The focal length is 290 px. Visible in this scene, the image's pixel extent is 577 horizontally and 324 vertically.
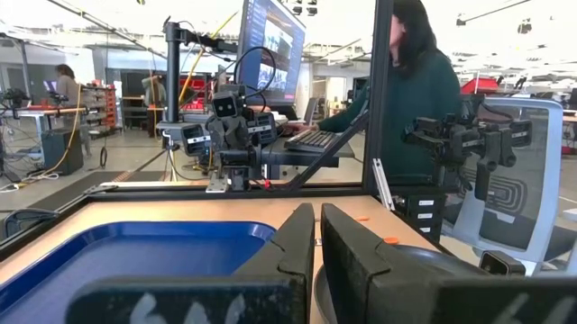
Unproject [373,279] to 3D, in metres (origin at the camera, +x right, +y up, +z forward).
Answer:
(0.016, -0.022, 0.057)

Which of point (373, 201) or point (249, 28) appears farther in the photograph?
point (249, 28)

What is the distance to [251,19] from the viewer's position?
910 millimetres

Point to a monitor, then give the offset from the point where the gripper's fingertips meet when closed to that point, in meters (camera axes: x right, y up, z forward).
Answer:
(270, 45), offset (-0.088, 0.461, 0.962)

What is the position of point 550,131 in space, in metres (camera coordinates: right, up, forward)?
(0.876, 0.113, 0.976)

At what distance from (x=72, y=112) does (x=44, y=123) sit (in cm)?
46.9

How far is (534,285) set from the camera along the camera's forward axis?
0.115ft

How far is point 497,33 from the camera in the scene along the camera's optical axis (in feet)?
12.91

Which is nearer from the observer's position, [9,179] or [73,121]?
[9,179]

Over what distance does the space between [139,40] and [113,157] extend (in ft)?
6.44

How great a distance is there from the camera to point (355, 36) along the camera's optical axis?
4246 millimetres

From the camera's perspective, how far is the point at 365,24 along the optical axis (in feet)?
13.42

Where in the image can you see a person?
(407, 99)

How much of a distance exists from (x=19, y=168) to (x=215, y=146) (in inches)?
158.29

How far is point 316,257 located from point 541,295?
0.216ft

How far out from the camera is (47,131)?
10.639 ft

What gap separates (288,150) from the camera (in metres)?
1.11

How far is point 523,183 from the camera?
1068 mm

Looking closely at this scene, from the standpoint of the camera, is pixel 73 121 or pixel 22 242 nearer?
pixel 22 242
